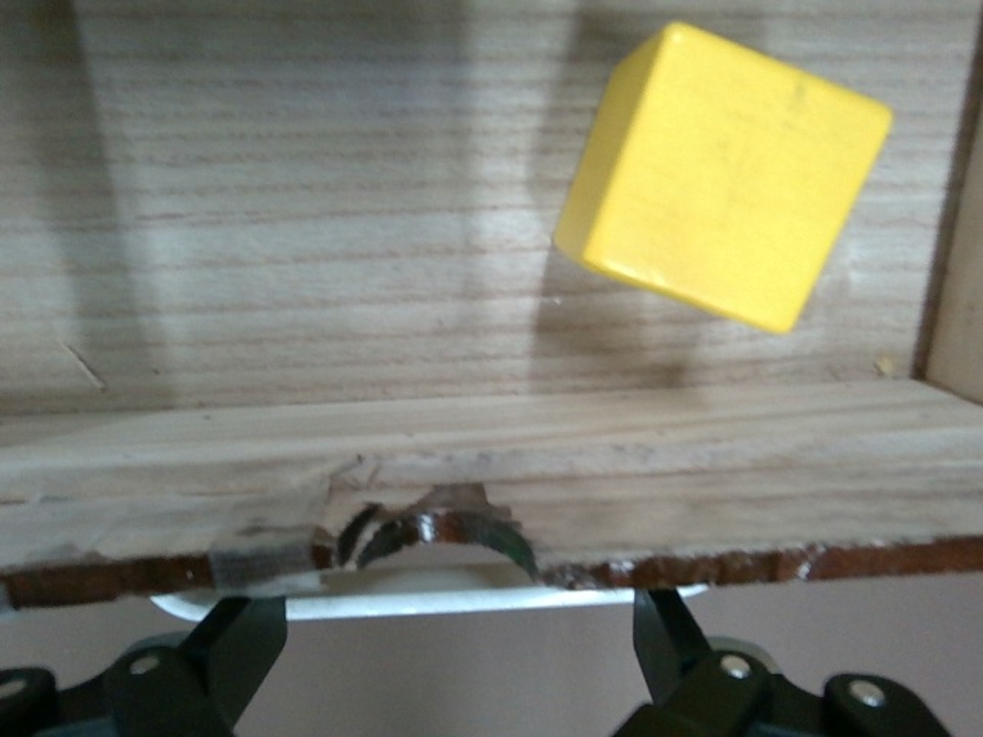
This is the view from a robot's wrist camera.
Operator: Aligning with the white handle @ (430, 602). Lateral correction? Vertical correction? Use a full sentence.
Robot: Getting the TCP in line with the white handle @ (430, 602) takes 0.8 cm to the left and 0.1 cm down.
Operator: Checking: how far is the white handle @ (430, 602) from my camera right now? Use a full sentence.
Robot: The white handle @ (430, 602) lies at roughly 16.6 cm from the camera.
